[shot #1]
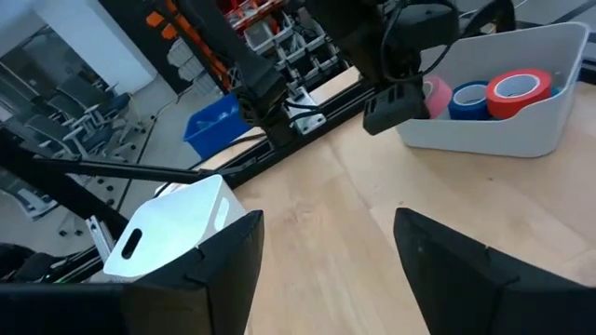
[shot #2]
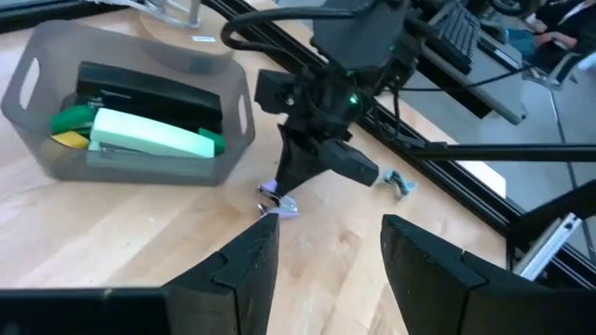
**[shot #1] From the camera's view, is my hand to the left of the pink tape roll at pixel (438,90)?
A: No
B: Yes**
B

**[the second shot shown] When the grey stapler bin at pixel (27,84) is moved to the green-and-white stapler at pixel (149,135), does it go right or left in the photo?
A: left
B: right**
B

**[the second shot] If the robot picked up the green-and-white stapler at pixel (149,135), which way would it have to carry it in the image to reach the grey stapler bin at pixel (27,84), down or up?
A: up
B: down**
A

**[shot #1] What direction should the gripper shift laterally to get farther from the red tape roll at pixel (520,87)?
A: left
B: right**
A

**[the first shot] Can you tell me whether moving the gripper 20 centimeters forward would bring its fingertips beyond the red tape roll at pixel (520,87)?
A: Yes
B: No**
B

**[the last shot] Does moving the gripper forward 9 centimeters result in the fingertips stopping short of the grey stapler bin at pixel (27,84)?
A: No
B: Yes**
B

